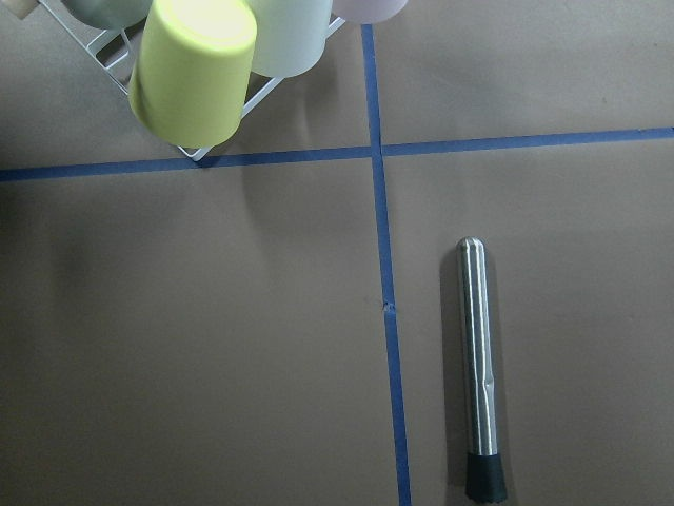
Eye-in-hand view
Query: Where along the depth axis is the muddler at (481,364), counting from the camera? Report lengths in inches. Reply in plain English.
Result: The muddler at (481,364) appears at a camera distance of 15.7 inches.
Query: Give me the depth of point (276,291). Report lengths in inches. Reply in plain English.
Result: From the look of it, point (276,291) is 16.1 inches from the camera.
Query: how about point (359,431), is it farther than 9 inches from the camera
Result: Yes
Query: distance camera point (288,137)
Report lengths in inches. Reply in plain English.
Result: Point (288,137) is at a depth of 16.5 inches.
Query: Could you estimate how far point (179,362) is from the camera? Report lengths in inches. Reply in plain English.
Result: Point (179,362) is at a depth of 15.8 inches.
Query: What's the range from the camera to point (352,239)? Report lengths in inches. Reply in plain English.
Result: The range from the camera to point (352,239) is 16.3 inches.
